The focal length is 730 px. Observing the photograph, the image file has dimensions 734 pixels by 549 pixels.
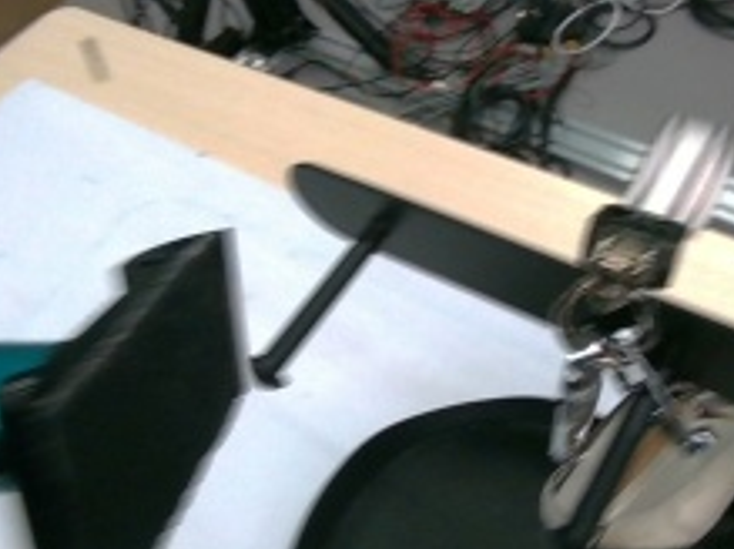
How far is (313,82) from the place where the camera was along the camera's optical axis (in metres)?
1.466

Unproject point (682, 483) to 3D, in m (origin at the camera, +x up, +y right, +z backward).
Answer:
(-0.042, 0.062, -0.139)

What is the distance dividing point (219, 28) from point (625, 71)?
80.5 centimetres

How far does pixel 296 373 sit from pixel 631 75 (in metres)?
1.091

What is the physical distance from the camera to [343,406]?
342 mm

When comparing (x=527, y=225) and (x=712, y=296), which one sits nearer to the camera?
(x=712, y=296)

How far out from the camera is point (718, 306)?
0.330 m

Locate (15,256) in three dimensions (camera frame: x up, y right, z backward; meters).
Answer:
(0.012, -0.205, -0.462)

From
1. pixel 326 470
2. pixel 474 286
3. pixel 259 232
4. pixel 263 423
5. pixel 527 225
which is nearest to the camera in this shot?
pixel 474 286

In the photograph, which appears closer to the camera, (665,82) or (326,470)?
(326,470)

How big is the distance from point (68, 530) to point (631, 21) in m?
1.436

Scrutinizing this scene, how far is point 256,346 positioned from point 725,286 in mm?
232

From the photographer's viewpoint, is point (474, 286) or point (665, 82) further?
point (665, 82)

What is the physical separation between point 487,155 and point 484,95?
945 mm

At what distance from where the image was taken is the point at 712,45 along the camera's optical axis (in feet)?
3.985

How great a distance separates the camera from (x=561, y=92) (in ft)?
4.154

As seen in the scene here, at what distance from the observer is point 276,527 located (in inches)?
12.65

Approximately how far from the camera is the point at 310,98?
0.494 metres

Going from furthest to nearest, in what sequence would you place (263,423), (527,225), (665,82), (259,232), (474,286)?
(665,82) → (259,232) → (527,225) → (263,423) → (474,286)

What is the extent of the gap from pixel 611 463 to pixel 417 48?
1.432 m

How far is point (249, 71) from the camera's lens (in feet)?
1.731

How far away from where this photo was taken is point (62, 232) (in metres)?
0.462

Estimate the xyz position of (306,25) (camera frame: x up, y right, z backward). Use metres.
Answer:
(0.511, -0.119, -1.494)
